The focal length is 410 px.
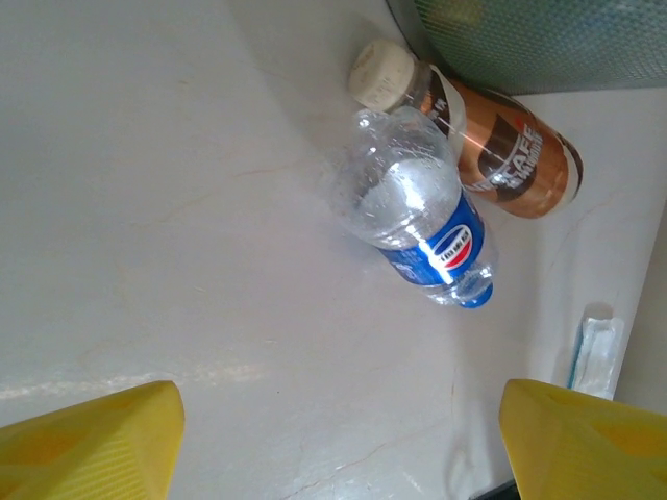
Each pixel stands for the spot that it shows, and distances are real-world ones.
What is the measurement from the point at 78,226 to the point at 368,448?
22.9 cm

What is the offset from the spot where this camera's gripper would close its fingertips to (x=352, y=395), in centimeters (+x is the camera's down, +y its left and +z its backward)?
(5.9, -1.0, -16.9)

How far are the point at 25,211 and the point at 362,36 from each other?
17.4cm

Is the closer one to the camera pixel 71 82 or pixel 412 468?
pixel 71 82

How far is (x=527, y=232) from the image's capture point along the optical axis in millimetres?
360

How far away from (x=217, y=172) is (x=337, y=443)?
186 mm

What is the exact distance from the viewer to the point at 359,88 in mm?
204

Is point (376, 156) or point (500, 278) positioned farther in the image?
point (500, 278)

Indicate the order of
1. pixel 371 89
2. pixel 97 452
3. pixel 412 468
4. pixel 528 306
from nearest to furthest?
1. pixel 97 452
2. pixel 371 89
3. pixel 412 468
4. pixel 528 306

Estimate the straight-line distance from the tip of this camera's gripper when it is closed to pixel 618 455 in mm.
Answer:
53

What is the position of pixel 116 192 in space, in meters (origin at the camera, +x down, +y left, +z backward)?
(-0.022, 0.085, -0.159)

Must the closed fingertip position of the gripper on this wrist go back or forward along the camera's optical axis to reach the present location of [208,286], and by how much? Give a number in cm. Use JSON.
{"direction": "forward", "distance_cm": 9.6}

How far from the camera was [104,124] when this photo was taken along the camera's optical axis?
0.15m

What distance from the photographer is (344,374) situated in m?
0.25

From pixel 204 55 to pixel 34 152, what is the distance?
74mm

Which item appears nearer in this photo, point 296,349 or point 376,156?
point 376,156

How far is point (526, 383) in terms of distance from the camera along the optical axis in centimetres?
8.5

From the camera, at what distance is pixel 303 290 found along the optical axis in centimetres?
22.3

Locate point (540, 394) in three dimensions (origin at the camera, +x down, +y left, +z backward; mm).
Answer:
(29, -41, -80)

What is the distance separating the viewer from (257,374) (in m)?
0.21

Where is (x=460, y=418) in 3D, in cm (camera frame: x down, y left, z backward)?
(14.5, -10.8, -34.9)

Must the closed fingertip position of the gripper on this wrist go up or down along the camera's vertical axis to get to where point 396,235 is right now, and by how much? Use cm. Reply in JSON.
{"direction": "up", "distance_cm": 4.1}

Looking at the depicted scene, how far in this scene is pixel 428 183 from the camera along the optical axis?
0.587 feet

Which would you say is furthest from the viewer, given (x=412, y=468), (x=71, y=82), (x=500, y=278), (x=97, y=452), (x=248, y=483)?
(x=500, y=278)

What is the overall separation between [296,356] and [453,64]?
188 mm

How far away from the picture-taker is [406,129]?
0.18m

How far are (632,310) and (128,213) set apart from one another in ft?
2.19
